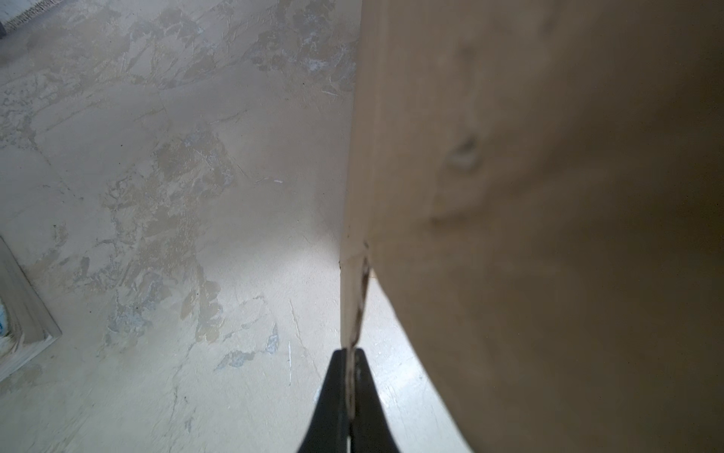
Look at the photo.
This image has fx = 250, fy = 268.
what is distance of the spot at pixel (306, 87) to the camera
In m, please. 0.299 meters
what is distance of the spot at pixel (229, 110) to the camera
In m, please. 0.295 meters
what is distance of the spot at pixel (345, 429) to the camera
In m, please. 0.072 meters
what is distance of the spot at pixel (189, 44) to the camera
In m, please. 0.306 meters
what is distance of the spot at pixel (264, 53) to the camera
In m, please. 0.304 meters
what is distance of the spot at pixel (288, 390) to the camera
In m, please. 0.257 meters
